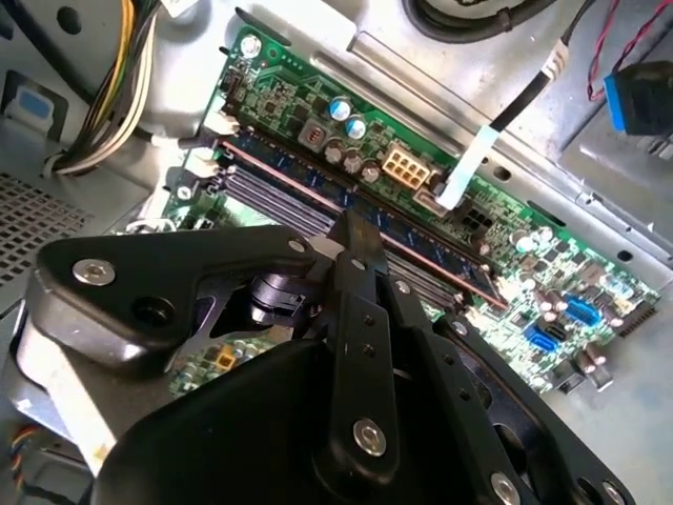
Input: Guess how far pixel (233, 280) is from the lens.
Output: 9.5 cm
Input: Who's farther from the camera here, pixel (621, 471) or pixel (147, 367)?
Output: pixel (621, 471)
Input: From where this photo was taken, how far away is pixel (344, 71)?
Output: 17.8 cm
Input: How far from the camera would you say pixel (523, 360) is?
Output: 24.3 cm
Input: How far off is pixel (151, 28) from whoever took this picture?
Output: 17.0 cm
